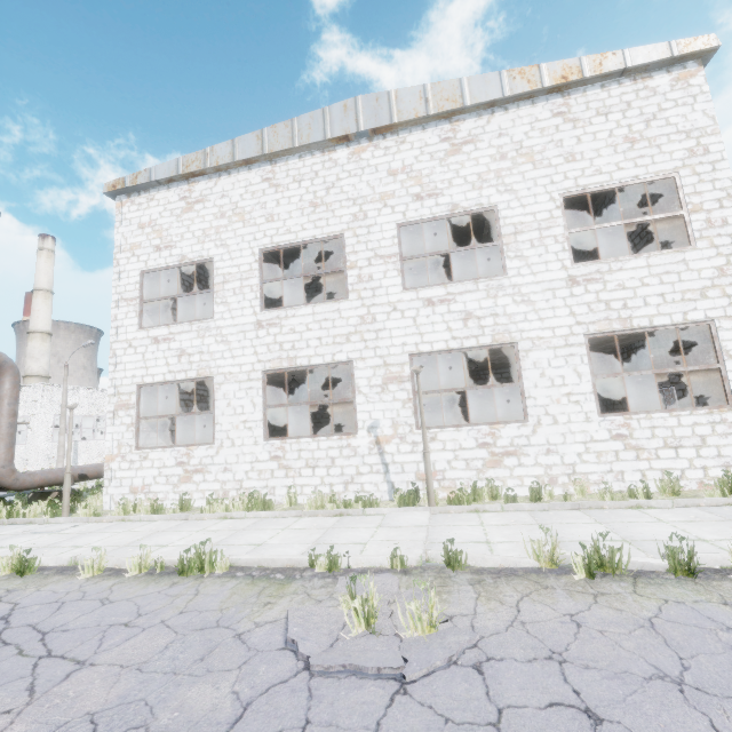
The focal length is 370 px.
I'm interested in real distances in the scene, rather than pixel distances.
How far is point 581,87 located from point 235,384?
521 inches

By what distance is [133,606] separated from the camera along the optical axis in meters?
4.52

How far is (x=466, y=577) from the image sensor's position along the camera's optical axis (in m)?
4.66

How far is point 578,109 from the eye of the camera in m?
10.3

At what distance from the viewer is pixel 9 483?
11758mm

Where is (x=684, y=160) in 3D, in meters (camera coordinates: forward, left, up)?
(9.50, -8.27, 5.33)

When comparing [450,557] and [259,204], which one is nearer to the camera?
[450,557]

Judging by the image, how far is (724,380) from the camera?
8.63 m

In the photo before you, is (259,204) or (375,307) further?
(259,204)

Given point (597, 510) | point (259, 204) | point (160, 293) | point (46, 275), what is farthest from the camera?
point (46, 275)

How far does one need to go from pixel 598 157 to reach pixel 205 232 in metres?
12.1

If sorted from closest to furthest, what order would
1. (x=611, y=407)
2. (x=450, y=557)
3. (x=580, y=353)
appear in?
(x=450, y=557) < (x=580, y=353) < (x=611, y=407)

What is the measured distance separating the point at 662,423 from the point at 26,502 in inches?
814

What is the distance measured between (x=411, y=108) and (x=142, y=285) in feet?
34.5

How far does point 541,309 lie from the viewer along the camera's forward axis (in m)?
9.71

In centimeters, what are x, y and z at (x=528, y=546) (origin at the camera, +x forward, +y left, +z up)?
(560, -249, -276)

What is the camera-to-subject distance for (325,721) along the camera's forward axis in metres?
2.52

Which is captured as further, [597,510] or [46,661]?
[597,510]

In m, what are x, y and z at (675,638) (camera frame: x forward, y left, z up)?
(3.12, -2.64, -2.33)

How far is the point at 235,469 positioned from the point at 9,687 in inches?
307

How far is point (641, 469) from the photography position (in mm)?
8695

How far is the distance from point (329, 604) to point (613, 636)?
2.79 meters

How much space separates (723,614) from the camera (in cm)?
342
